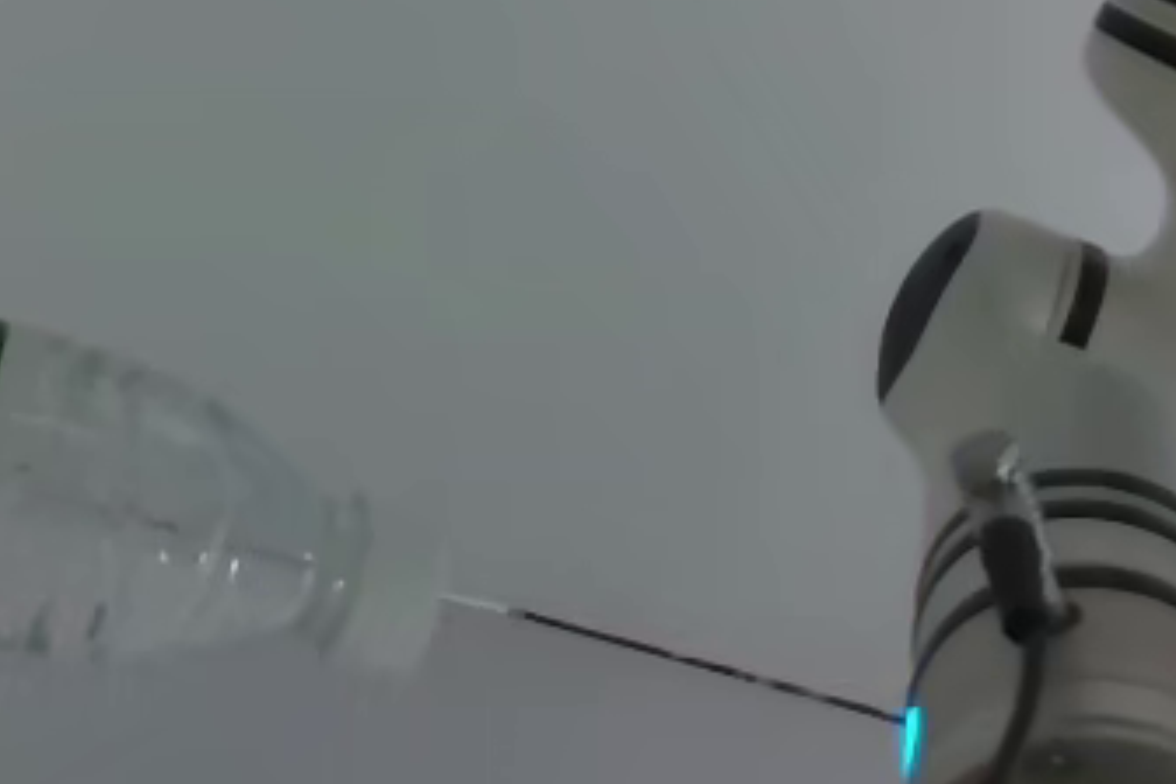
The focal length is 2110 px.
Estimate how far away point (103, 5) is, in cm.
85.8
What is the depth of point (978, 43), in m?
0.885
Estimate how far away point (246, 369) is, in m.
0.936
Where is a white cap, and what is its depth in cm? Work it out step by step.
Location: (379, 638)
Opposite edges: (370, 674), (414, 512)
Span in pixels = √((414 − 370)² + (674 − 512)²) = 168 px
True span ≈ 3.3 cm
Depth = focal length × true span / span in pixels = 2110 × 3.3 / 168 = 41.4 cm
